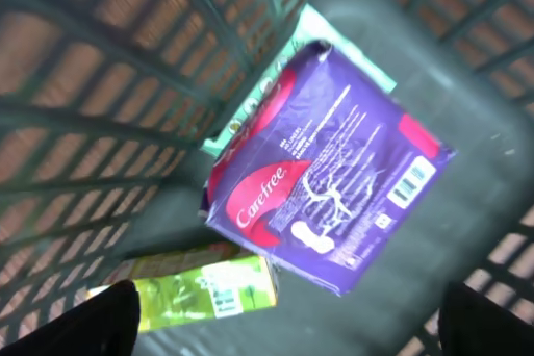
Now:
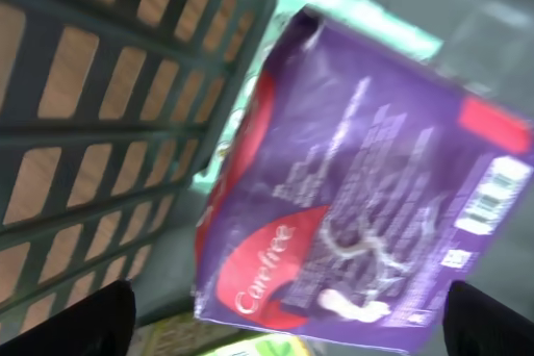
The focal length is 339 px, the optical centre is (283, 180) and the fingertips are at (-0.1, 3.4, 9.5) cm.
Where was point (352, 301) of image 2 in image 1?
[314, 231]
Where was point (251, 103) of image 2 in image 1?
[275, 86]
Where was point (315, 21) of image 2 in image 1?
[326, 46]
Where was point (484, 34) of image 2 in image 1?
[424, 88]
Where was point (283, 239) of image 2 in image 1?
[278, 177]
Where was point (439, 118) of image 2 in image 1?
[387, 121]
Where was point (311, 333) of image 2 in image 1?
[280, 255]
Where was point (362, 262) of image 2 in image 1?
[325, 205]
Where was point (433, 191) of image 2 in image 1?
[377, 167]
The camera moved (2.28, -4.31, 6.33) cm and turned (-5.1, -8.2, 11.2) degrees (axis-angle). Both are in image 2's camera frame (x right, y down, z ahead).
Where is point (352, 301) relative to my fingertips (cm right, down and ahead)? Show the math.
In image 1: (314, 231)
Lens distortion: small
With the camera's turn undone = (314, 231) rotated by (5.1, 8.2, -11.2) degrees = (370, 190)
Shift in y = 190 − 301 = -111 px
Pixels from centre = 190 − 180 = 10 px
Depth = (focal length × move down − pixels from centre × move ahead) / shift = (339 × (-4.31) − 10 × 6.33) / (-111) = (-1461.09 − 63.3) / (-111) = -1524.39 / (-111) = 13.7 cm
Right of the camera = (x − centre x) × depth / focal length = (352 − 283) × 13.7 / 339 = 2.8 cm
Down from the camera = (y − centre y) × depth / focal length = (301 − 180) × 13.7 / 339 = 4.9 cm
Offset = (right, down, depth) − fingertips = (2.8, 4.9, 13.7) − (-0.1, 3.4, 9.5) = (2.9, 1.5, 4.2) cm
Would closing now pinch that exact spot? no
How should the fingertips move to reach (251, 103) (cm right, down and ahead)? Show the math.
In image 1: (275, 86)
Lens distortion: small
With the camera's turn undone = (275, 86) rotated by (5.1, 8.2, -11.2) degrees = (302, 51)
Shift in y = 51 − 103 = -52 px
Pixels from centre = 51 − 180 = -129 px
Depth = (focal length × move down − pixels from centre × move ahead) / shift = (339 × (-4.31) − (-129) × 6.33) / (-52) = (-1461.09 − (-816.57)) / (-52) = -644.52 / (-52) = 12.4 cm
Right of the camera = (x − centre x) × depth / focal length = (251 − 283) × 12.4 / 339 = -1.2 cm
Down from the camera = (y − centre y) × depth / focal length = (103 − 180) × 12.4 / 339 = -2.8 cm
Offset = (right, down, depth) − fingertips = (-1.2, -2.8, 12.4) − (-0.1, 3.4, 9.5) = (-1.1, -6.2, 2.9) cm
Would closing now pinch that exact spot? no
